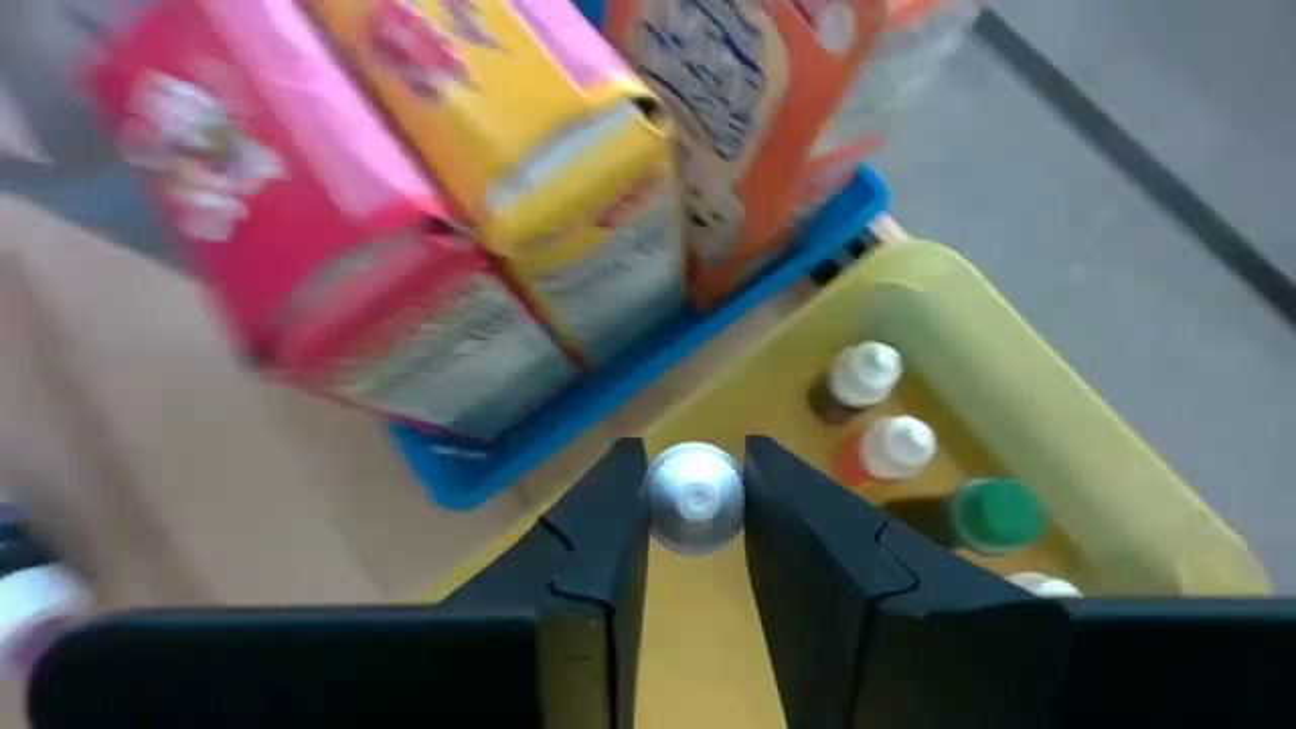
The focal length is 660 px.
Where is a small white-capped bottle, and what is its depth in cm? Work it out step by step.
Position in the image: (695, 476)
Endpoints: (693, 442), (693, 553)
Apparent size = 553 − 442 = 111 px
Real size ≈ 1.7 cm
Distance from the camera = focal length × real size / apparent size = 660 × 1.7 / 111 = 10.1 cm
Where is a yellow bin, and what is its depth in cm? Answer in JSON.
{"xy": [1137, 543], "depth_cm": 17.0}
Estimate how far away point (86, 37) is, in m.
0.224
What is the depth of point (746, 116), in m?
0.154
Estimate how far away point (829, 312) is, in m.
0.185
